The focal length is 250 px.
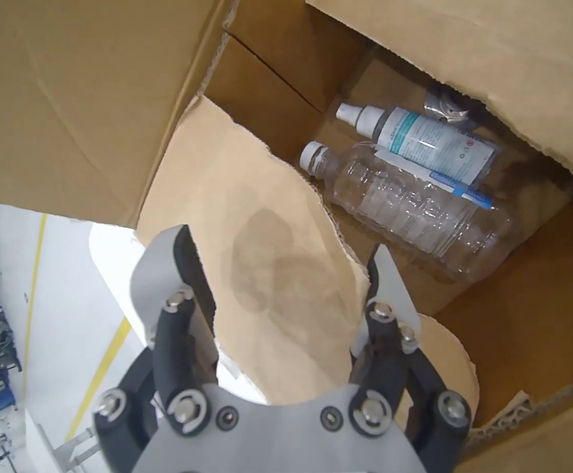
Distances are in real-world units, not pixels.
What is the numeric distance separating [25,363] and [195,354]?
5.14 metres

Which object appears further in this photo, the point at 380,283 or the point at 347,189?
the point at 347,189

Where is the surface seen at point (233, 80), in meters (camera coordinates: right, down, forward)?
(-0.039, -0.113, 0.178)

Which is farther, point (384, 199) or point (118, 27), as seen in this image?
point (384, 199)

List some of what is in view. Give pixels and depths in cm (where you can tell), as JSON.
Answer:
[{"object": "white-labelled spray bottle", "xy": [425, 141], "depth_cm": 19.4}, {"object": "clear plastic bottle", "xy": [415, 213]}]

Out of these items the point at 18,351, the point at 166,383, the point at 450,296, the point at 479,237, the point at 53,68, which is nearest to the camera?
the point at 166,383

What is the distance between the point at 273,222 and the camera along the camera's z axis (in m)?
0.13

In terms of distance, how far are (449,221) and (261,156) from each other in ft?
0.51

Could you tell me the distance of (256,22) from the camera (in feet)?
0.52

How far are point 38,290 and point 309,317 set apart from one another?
3.51m

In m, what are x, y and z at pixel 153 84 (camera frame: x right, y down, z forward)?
(-0.084, -0.096, 0.150)

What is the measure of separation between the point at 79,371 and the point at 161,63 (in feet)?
10.11

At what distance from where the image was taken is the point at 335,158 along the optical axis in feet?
0.79

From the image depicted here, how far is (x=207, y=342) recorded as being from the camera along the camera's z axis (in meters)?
0.08

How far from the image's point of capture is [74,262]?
1881mm

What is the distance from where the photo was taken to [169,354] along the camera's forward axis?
0.07 metres

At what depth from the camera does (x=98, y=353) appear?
74.18 inches

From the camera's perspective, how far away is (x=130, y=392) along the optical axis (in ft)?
0.21
